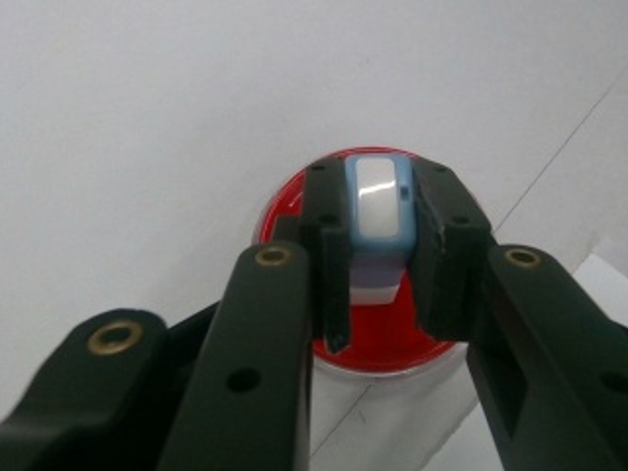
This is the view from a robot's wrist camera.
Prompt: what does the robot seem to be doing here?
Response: it seems to be picking up or placing a small blue and white object over a round red item.

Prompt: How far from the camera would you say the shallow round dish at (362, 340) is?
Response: That's 12.6 cm.

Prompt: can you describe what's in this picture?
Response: a dark gripper with brass-coloured rings at its joints reaches in from the bottom of the view. between its fingers is a small light blue and white object, with a round red item with a clear rim behind it. the surface underneath is pale and has a few thin lines or edges across it.

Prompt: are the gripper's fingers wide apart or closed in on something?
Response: closed in on something

